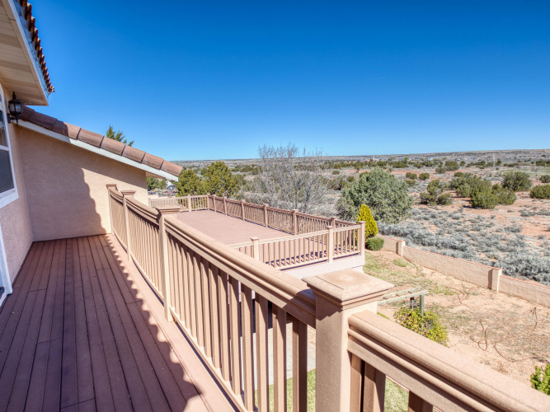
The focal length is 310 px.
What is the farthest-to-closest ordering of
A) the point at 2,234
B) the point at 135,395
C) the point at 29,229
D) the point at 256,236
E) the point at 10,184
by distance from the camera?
1. the point at 256,236
2. the point at 29,229
3. the point at 10,184
4. the point at 2,234
5. the point at 135,395

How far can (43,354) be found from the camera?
8.43ft

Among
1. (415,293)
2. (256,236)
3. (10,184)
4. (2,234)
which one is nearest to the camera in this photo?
(2,234)

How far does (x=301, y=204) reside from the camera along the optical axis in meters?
17.4

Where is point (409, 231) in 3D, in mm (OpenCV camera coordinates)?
(7303, 1420, 16674)

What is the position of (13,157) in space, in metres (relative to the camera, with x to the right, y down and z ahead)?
(-4.81, -0.88, 5.59)

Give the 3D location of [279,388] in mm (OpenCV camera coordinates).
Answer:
(24, 858, 1436)

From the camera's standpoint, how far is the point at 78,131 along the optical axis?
256 inches

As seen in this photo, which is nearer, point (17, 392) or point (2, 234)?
point (17, 392)

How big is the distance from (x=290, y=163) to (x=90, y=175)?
1161 cm

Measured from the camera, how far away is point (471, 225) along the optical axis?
18.8 m

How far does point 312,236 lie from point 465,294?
238 inches

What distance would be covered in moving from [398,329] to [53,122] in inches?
295

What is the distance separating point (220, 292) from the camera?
1.82 metres

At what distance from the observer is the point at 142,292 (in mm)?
3756

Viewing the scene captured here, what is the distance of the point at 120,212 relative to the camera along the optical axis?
5569 millimetres

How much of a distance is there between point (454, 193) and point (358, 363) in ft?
117

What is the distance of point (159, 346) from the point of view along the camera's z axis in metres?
2.66

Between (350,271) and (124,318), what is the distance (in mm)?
2932

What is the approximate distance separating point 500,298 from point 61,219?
500 inches

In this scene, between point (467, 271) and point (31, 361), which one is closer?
point (31, 361)

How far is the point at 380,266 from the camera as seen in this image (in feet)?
41.4

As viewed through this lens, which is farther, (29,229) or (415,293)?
(415,293)
